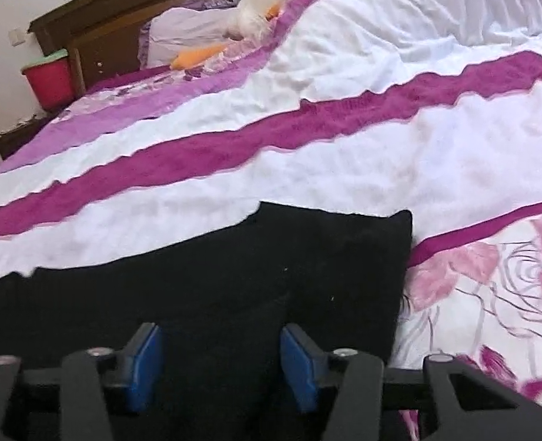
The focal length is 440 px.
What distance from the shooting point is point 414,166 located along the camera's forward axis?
0.344 meters

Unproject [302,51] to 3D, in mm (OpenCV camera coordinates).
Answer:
(58, -282, 698)

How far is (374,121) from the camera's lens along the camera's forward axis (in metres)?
0.464

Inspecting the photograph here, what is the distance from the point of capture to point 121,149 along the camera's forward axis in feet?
2.305

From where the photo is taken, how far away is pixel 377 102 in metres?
0.538

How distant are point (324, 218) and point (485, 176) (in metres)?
0.128

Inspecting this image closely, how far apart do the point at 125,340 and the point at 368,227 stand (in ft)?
0.564

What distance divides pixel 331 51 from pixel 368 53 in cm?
6.3

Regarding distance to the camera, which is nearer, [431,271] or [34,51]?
[431,271]

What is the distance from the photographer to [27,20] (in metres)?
1.895

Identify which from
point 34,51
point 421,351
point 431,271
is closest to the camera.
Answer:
point 421,351

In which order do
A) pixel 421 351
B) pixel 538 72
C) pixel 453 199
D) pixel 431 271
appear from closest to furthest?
pixel 421 351, pixel 431 271, pixel 453 199, pixel 538 72

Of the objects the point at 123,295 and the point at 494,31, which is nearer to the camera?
the point at 123,295

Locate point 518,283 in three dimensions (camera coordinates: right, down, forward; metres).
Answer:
(0.136, 0.033, 0.209)

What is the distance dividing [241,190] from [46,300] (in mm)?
200

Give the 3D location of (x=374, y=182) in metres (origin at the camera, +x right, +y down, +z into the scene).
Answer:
(0.084, -0.031, 0.348)

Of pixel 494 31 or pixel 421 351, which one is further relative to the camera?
pixel 494 31

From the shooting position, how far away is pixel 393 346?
208mm

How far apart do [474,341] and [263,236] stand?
171 mm

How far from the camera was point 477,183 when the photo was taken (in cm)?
29.7

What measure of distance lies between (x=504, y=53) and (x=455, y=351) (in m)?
0.636

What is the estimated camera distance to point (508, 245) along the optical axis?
9.24 inches

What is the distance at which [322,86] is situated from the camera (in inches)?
24.50
